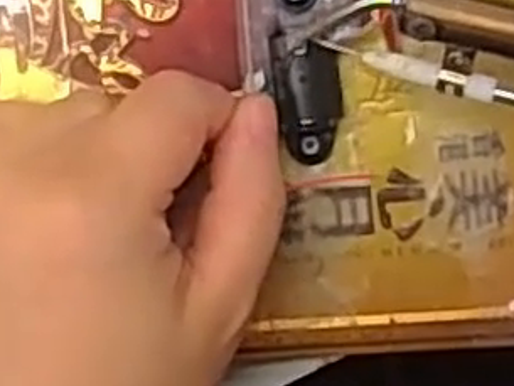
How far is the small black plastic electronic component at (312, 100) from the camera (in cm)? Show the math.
Edge pixels: (303, 41), (319, 165)
Real size ≈ 3.1 cm
Size in pixels = √((319 - 303)² + (165 - 41)²) = 125 px
Focal length ≈ 1110 px
Distance from the camera = focal length · real size / size in pixels = 1110 · 3.1 / 125 = 27.5 cm
